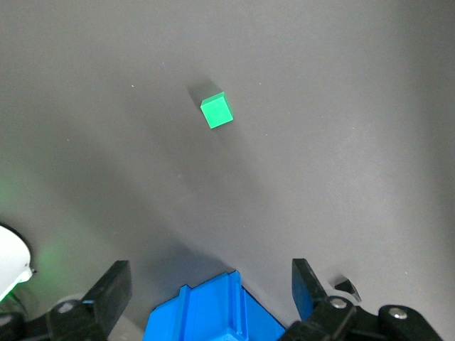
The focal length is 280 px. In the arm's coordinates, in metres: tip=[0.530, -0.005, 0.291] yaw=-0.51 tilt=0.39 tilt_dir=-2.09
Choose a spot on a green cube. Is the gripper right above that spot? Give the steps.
Green cube: at (215, 108)
Spot straight below the gripper: (222, 126)
Error right in the image: about -0.008 m
Error up in the image: about 0.037 m
Image right, in the arm's axes = (cos(yaw), sin(yaw)) = (cos(-0.51), sin(-0.51)) = (0.873, -0.488)
Image up, in the arm's axes = (-sin(yaw), cos(yaw)) = (0.488, 0.873)
Move = error right * image right + error up * image up = -0.008 * (0.873, -0.488) + 0.037 * (0.488, 0.873) = (0.011, 0.036) m
New position = tip + move = (0.530, -0.005) + (0.011, 0.036) = (0.541, 0.031) m
Distance to move = sqrt(0.011^2 + 0.036^2) = 0.038 m
Lined up (within 0.02 m)? 0.038 >= 0.02, so no
